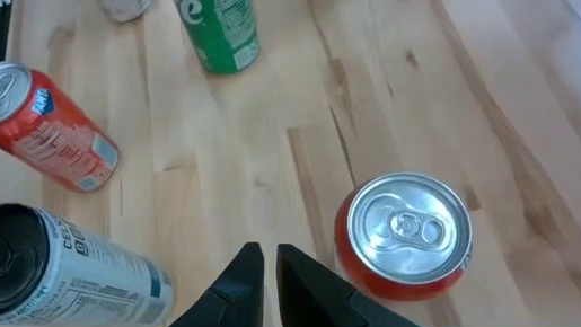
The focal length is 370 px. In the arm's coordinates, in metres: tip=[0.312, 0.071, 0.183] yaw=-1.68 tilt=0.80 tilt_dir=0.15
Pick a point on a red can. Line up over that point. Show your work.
Red can: at (404, 238)
Going straight down, the gripper lands at: (322, 322)
Error right in the image ≈ 0.047 m
Error up in the image ≈ 0.024 m
Image right, in the arm's axes = (cos(yaw), sin(yaw)) = (cos(-1.68), sin(-1.68)) = (-0.109, -0.994)
Image up, in the arm's axes = (-sin(yaw), cos(yaw)) = (0.994, -0.109)
Move = error right * image right + error up * image up = 0.047 * (-0.109, -0.994) + 0.024 * (0.994, -0.109) = (0.019, -0.049) m
Goal = tip + move = (0.312, 0.071) + (0.019, -0.049) = (0.331, 0.022) m
Length of the move = sqrt(0.019^2 + (-0.049)^2) = 0.053 m
Lined up already (within 0.02 m)? 0.053 >= 0.02, so no
